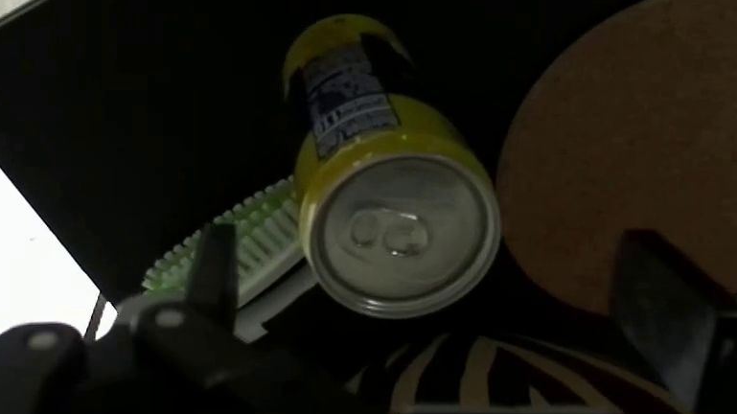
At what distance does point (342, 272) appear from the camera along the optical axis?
0.203 m

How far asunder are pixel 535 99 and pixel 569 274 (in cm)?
10.2

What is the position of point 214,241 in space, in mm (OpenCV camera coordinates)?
(-32, 7, 143)

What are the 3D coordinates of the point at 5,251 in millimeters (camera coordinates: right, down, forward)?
(-591, 73, 1092)

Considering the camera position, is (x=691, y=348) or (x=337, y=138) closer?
(x=691, y=348)

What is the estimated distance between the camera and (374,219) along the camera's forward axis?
0.195 meters

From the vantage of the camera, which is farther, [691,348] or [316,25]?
[316,25]

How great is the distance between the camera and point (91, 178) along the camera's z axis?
1.065 ft

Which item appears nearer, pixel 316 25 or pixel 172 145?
pixel 316 25

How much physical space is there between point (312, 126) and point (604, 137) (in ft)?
0.588

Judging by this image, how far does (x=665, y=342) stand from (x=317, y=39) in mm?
186

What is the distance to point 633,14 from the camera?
0.321 metres

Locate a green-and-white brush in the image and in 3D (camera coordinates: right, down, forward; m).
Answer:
(259, 237), at (-0.050, 0.014, 0.316)

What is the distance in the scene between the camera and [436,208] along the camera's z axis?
196 millimetres

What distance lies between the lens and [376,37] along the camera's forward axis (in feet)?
0.897

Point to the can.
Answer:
[396, 175]

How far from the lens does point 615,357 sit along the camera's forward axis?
42.1 cm

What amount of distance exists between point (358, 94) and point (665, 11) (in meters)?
0.175

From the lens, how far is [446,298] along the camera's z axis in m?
0.209
